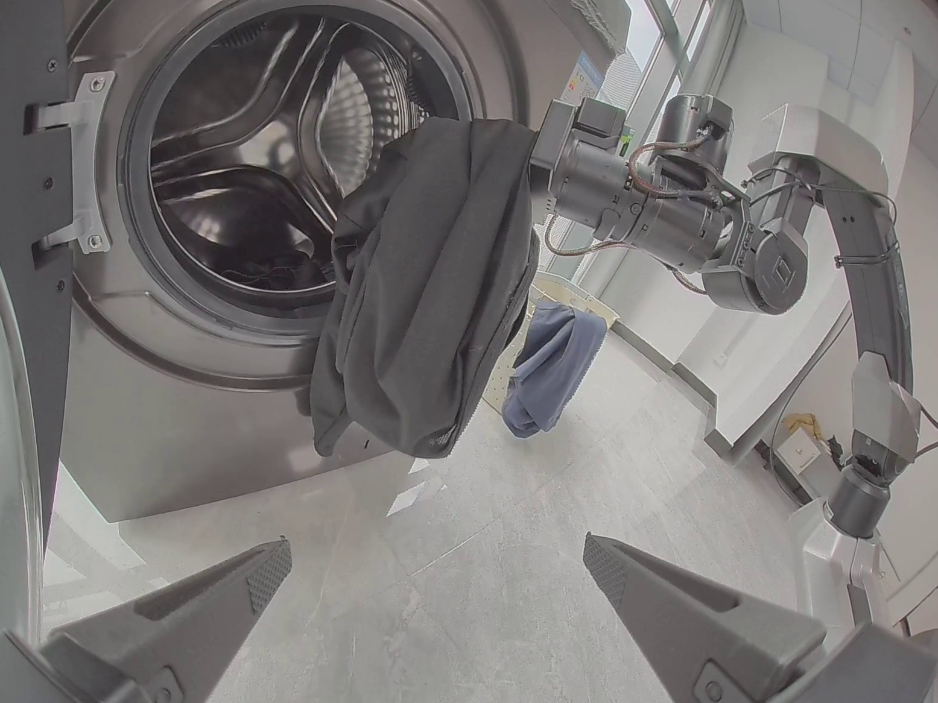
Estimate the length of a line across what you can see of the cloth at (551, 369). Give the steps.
True span ≈ 30.6 cm
Opposite edges: (527, 437), (574, 309)
Span in the image = √((574 - 527)² + (437 - 309)²) = 136 px
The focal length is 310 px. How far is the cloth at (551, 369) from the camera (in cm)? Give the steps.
Depth = focal length · true span / span in the image = 310 · 30.6 / 136 = 69.8 cm
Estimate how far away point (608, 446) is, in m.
0.857
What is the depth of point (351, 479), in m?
0.471
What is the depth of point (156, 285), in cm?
19.9
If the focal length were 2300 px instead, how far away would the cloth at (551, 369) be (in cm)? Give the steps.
Depth = focal length · true span / span in the image = 2300 · 30.6 / 136 = 517.5 cm
